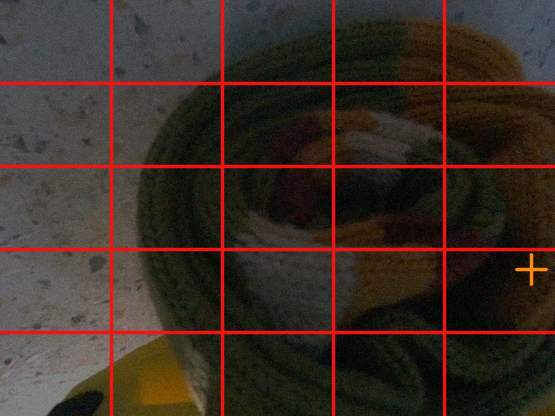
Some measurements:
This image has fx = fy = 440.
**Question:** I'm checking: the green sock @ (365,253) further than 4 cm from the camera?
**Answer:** Yes.

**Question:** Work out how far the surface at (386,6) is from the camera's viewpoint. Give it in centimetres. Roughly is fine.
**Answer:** 8 cm.

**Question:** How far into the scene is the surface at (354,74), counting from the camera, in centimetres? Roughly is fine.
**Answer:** 7 cm.

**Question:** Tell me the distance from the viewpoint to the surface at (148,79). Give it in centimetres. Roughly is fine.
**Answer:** 7 cm.

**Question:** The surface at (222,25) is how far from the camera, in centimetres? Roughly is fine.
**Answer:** 7 cm.

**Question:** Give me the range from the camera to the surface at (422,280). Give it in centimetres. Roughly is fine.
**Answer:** 6 cm.

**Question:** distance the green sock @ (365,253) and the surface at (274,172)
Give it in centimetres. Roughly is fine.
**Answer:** 2 cm.

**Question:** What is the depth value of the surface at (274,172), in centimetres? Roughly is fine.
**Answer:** 7 cm.

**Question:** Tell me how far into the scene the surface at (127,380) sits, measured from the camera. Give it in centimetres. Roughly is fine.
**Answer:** 7 cm.

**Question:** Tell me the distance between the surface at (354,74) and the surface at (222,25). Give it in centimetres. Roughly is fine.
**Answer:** 2 cm.

